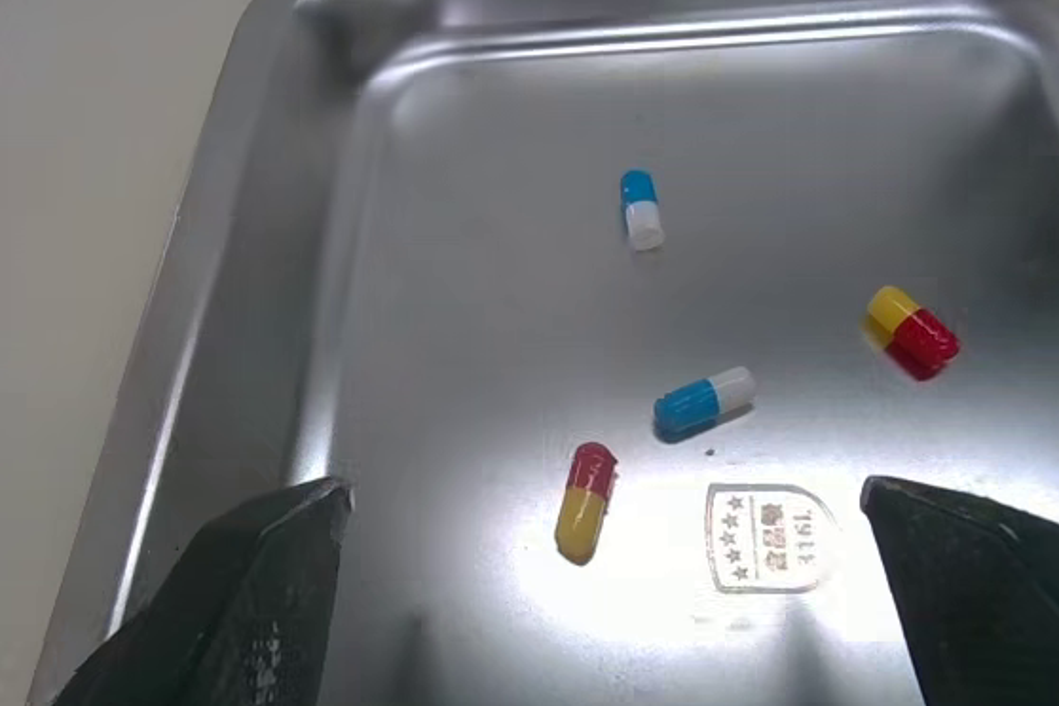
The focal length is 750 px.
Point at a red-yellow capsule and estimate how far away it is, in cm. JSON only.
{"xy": [581, 500], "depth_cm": 13.3}
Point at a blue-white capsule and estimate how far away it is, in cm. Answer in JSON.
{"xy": [705, 403], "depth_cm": 13.4}
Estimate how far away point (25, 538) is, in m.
0.15
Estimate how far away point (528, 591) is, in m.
0.13
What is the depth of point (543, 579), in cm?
13.2
